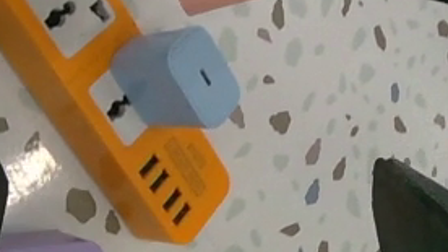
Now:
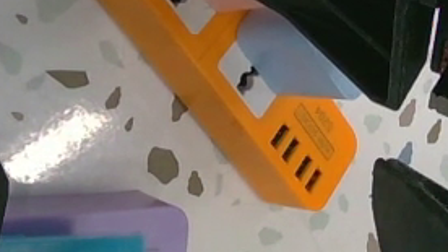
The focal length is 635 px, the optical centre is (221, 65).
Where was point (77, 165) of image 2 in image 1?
out of view
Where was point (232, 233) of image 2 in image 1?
out of view
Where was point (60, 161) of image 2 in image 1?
out of view
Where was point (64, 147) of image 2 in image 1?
out of view
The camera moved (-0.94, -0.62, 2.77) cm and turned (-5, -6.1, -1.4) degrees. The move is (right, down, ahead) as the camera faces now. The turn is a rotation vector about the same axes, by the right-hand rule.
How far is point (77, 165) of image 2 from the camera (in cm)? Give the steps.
Same point in image 1: out of view, so can't triangulate
Depth ≈ 26.4 cm
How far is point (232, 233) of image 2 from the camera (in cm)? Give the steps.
Same point in image 1: out of view, so can't triangulate
Depth ≈ 31.4 cm
